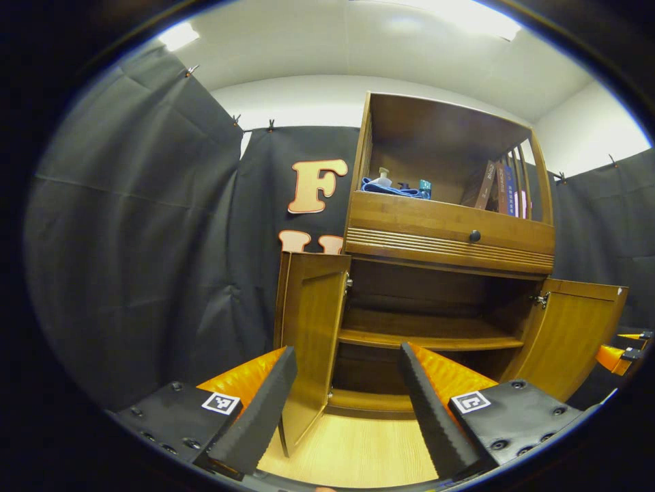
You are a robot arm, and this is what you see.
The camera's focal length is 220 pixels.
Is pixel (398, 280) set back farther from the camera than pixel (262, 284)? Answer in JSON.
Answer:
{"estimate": false}
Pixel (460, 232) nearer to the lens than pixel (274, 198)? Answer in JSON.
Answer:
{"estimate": true}
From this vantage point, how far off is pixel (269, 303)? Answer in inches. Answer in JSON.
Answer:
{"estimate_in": 43.2}
